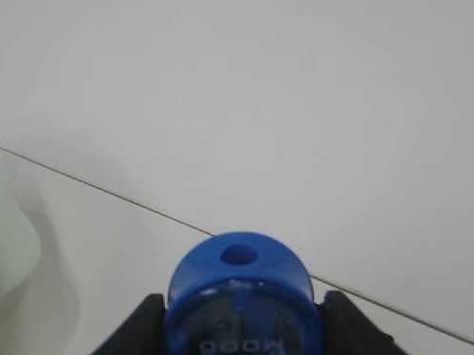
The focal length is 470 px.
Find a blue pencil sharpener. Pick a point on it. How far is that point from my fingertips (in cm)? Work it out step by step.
Where the fingertips would meet: at (241, 305), depth ≈ 12.1 cm
Blue pencil sharpener: at (242, 328), depth ≈ 10.4 cm
Forward = object depth − fingertip depth = 10.4 − 12.1 = -1.7 cm
Right of the fingertips ≈ 0.0 cm
Down from the fingertips ≈ 0.1 cm
Straight-line distance = √(forward² + right² + down²) = √((-1.7)² + 0.0² + 0.1²) = 1.7 cm
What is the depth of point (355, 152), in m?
0.359
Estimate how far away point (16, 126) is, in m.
0.376
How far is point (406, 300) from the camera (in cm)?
28.2
